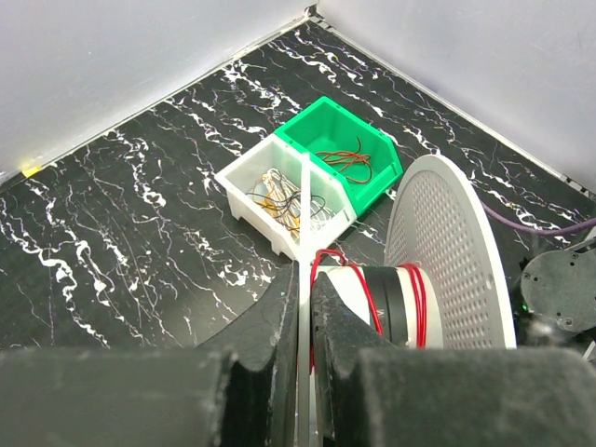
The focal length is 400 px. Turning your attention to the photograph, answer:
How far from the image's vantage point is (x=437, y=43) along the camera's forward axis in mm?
769

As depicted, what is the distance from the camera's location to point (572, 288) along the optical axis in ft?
0.881

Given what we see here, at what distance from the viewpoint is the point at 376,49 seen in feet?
2.867

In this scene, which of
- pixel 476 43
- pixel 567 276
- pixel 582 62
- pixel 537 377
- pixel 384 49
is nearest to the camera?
pixel 537 377

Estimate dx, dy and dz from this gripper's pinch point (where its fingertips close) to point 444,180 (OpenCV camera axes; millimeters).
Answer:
(62, -38, 26)

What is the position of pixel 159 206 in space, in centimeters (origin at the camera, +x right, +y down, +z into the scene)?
(-22.0, -2.7, 64.9)

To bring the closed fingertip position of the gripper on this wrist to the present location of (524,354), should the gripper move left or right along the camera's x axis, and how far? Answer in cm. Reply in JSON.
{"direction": "right", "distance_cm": 1.6}

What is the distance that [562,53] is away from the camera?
24.10 inches

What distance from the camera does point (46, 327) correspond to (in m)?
0.545

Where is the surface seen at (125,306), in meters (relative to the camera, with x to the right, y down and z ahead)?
(-0.239, 0.116, 0.562)

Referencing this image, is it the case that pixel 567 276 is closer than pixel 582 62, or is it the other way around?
pixel 567 276

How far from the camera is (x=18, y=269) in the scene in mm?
588

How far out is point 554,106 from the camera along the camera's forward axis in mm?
670

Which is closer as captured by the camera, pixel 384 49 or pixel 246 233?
pixel 246 233

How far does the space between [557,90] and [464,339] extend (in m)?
0.676

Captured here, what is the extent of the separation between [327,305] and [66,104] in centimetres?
72.2

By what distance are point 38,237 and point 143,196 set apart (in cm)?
16.3

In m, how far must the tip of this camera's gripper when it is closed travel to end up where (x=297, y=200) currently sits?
0.490

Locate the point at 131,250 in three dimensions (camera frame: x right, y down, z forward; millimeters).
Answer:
(-247, 41, 607)

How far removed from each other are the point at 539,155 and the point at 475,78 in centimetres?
18.8

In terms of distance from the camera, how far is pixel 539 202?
668mm

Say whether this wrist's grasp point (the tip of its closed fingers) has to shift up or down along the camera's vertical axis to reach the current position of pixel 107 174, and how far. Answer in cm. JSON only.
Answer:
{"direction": "up", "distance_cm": 10.0}

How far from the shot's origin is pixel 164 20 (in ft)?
2.310

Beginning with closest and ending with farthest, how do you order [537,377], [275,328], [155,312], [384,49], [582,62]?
[537,377] < [275,328] < [155,312] < [582,62] < [384,49]

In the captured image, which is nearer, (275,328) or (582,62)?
(275,328)

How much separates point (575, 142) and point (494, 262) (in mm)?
706

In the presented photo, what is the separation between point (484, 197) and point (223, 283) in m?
0.451
